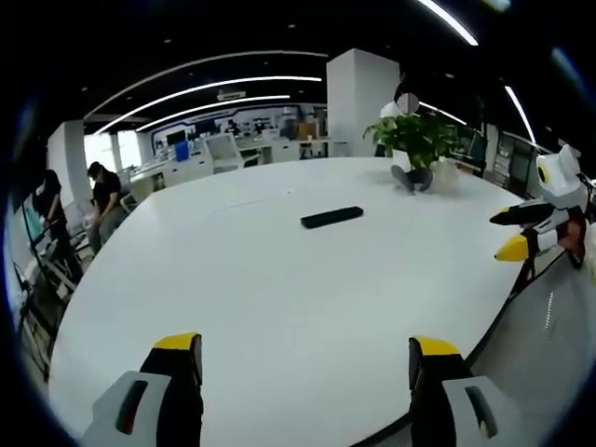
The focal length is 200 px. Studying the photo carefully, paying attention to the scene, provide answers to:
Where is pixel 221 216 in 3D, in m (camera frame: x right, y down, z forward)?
(-0.231, -0.057, 0.490)

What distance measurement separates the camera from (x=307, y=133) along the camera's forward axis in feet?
8.441

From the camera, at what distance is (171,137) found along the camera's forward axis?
3170mm

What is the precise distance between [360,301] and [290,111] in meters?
5.279

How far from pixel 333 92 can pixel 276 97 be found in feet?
7.644

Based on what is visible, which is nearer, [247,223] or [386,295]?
[386,295]

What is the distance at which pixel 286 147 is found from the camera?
7.791 ft

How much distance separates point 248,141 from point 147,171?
1.674 meters

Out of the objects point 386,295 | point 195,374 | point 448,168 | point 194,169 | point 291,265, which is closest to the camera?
point 195,374

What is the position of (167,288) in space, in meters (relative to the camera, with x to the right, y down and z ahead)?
(-0.238, 0.085, 0.264)

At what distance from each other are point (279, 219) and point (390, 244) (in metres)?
0.252

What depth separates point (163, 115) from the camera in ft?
10.668

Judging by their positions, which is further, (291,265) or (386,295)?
(291,265)

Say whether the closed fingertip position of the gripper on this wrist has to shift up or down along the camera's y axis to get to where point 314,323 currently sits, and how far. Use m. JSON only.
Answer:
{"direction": "down", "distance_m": 0.051}

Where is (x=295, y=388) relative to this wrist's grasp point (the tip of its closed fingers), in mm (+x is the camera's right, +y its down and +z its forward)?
(-9, 95, 25)

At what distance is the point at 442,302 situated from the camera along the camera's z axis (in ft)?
0.726

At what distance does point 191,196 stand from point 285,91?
4.845m

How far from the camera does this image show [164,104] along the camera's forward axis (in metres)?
3.071

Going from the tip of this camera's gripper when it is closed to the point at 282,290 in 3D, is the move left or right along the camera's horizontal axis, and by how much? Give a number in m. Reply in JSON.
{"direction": "left", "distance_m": 0.032}

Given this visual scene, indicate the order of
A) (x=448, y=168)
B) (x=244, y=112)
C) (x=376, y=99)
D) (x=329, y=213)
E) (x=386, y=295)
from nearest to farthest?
1. (x=386, y=295)
2. (x=329, y=213)
3. (x=448, y=168)
4. (x=376, y=99)
5. (x=244, y=112)

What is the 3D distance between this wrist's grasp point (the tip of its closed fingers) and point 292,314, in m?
0.117

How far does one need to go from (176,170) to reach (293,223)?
226.8cm

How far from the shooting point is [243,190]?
66.6 centimetres

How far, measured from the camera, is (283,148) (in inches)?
93.26

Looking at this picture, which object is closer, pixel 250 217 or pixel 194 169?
pixel 250 217

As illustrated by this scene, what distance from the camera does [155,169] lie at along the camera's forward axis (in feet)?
6.333

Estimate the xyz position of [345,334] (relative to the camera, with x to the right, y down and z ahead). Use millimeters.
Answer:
(43, 111, 203)
